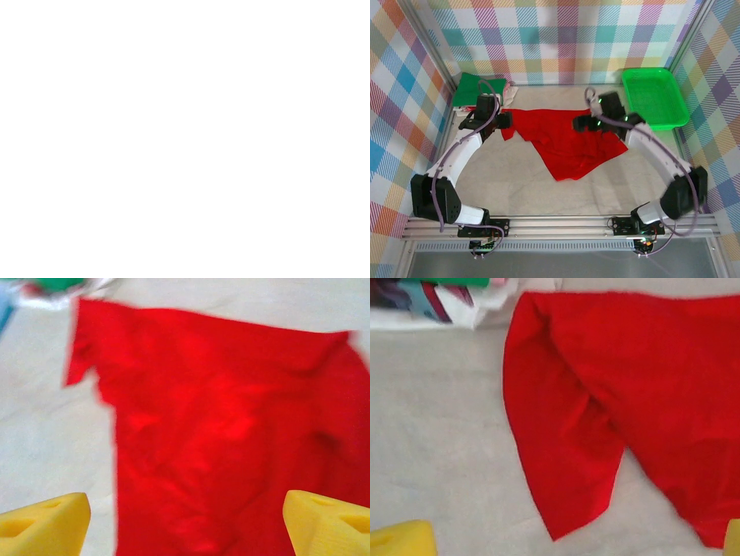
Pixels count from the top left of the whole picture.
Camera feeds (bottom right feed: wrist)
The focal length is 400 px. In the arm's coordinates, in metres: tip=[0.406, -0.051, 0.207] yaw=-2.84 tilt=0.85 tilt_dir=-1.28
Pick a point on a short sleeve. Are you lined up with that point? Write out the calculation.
Short sleeve: pixel (557, 440)
Where the gripper would land if it went straight down: (574, 551)
Gap right in the image ≈ -0.012 m
Gap up in the image ≈ 0.072 m
Image right, in the arm's axes = (cos(yaw), sin(yaw)) = (cos(-2.84), sin(-2.84)) = (-0.955, -0.297)
Image up, in the arm's axes = (-sin(yaw), cos(yaw)) = (0.297, -0.955)
Move = gap right · image right + gap up · image up = -0.012 · (-0.955, -0.297) + 0.072 · (0.297, -0.955) = (0.033, -0.065) m
New position = tip + move = (0.406, -0.051) + (0.033, -0.065) = (0.439, -0.116) m
Distance to move = √(0.033² + (-0.065)²) = 0.073 m
Lined up (within 0.02 m)? 0.073 ≥ 0.02, so no
